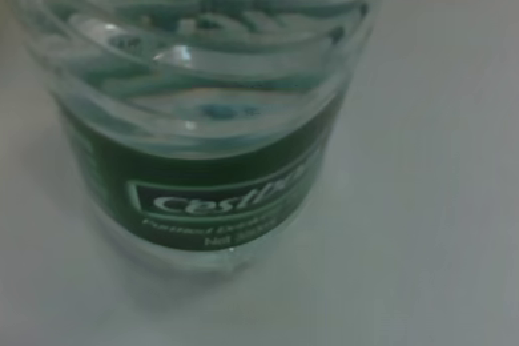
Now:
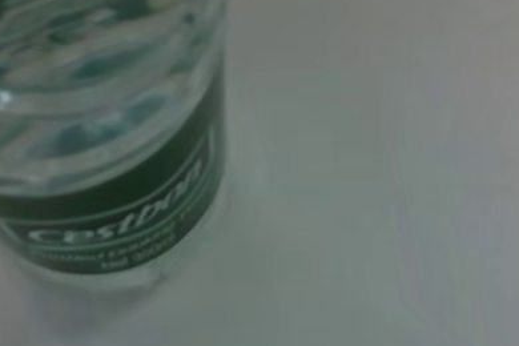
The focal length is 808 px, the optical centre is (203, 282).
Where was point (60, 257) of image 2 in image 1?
[170, 228]
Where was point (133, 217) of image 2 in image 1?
[255, 193]
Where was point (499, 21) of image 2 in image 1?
out of view
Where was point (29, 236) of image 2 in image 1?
[154, 201]
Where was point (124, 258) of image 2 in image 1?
[228, 236]
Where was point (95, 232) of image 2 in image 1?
[217, 203]
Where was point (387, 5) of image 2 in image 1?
[478, 29]
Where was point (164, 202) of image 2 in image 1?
[283, 182]
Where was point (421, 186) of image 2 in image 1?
[499, 202]
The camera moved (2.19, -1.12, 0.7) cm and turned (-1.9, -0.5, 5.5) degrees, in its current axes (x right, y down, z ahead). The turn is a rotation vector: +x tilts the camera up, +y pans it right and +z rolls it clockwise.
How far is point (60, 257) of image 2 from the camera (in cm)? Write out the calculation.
In image 1: (170, 228)
Lens distortion: small
Corrected for the turn = (170, 228) rotated by (1.9, 0.5, -5.5) degrees = (171, 204)
Disparity in x = 171 - 60 = 111 px
Pixels from centre = 171 - 203 = -32 px
Depth = (focal length · move right - pixels from centre · move ahead) / disparity = (808 · 2.19 - (-32) · 0.7) / 111 = (1769.52 - (-22.4)) / 111 = 1791.92 / 111 = 16.1 cm
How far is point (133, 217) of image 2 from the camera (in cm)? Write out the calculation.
In image 1: (255, 193)
Lens distortion: small
Corrected for the turn = (255, 193) rotated by (1.9, 0.5, -5.5) degrees = (252, 161)
Disparity in x = 252 - 133 = 119 px
Pixels from centre = 252 - 203 = 49 px
Depth = (focal length · move right - pixels from centre · move ahead) / disparity = (808 · 2.19 - 49 · 0.7) / 119 = (1769.52 - 34.3) / 119 = 1735.22 / 119 = 14.6 cm
